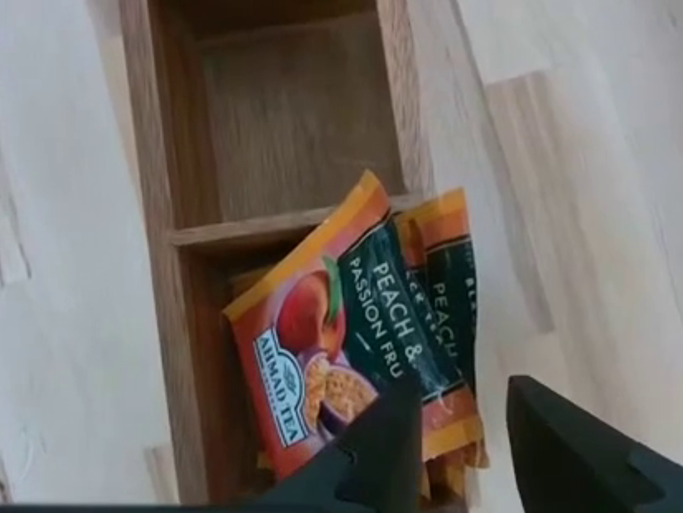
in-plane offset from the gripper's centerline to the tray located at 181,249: left: 7.4 centimeters, up: 1.8 centimeters
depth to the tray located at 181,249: 14.5 centimeters
